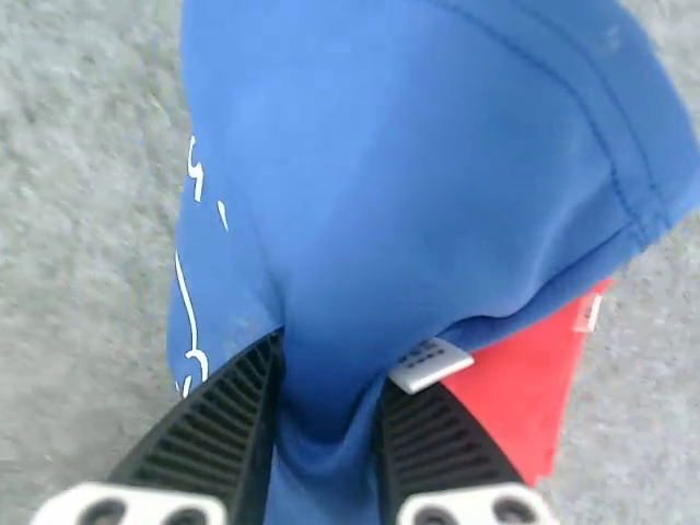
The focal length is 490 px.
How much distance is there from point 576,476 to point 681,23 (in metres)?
0.291

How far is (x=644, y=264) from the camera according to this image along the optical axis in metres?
0.312

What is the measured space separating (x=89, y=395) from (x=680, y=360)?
363 mm

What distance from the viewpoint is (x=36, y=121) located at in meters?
0.230

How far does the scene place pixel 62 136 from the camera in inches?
9.19

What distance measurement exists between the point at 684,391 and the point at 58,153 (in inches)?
15.83

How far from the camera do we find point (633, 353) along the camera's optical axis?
32.3cm

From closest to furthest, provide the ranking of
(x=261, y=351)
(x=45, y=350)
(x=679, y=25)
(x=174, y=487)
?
(x=174, y=487)
(x=261, y=351)
(x=45, y=350)
(x=679, y=25)

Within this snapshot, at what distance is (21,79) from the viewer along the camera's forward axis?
225 mm

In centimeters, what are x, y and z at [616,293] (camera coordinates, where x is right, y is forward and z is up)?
(16.1, 31.2, -1.9)

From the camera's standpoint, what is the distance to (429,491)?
8.1cm

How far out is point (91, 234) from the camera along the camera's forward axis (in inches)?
9.59

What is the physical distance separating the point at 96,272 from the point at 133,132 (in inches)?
2.83

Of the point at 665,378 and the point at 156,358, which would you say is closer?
the point at 156,358

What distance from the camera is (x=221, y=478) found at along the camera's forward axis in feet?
0.270

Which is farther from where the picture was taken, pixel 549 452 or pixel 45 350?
pixel 45 350

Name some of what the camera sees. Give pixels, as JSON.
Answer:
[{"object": "red shirt", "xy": [526, 395]}, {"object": "blue shirt", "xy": [416, 164]}]

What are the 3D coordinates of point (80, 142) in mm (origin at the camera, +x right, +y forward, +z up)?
(-133, 235, 57)
